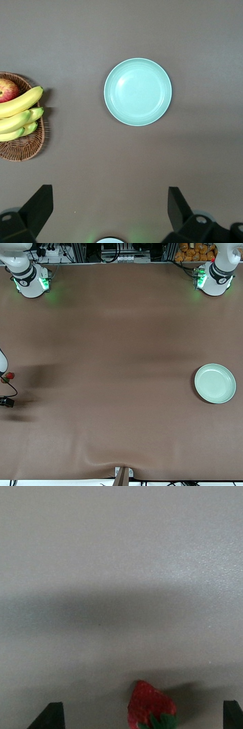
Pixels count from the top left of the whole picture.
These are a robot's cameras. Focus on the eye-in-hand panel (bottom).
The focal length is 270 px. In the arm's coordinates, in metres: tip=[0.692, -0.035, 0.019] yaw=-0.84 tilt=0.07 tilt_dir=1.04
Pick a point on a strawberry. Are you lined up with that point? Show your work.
Strawberry: pixel (150, 714)
Spot straight below the gripper: (145, 704)
Offset right in the image ≈ 0.002 m
Offset up in the image ≈ -0.005 m
Image right, in the arm's axes = (cos(yaw), sin(yaw)) = (cos(-0.84), sin(-0.84)) = (0.667, -0.745)
Image up, in the arm's axes = (-sin(yaw), cos(yaw)) = (0.745, 0.667)
Move = offset right · image right + offset up · image up = 0.002 · (0.667, -0.745) + (-0.005) · (0.745, 0.667) = (-0.002, -0.005) m
Target = tip + move = (0.692, -0.035) + (-0.002, -0.005) = (0.690, -0.040) m
Length of the move = √((-0.002)² + (-0.005)²) = 0.005 m
Lined up (within 0.02 m)? 0.005 < 0.02, so yes
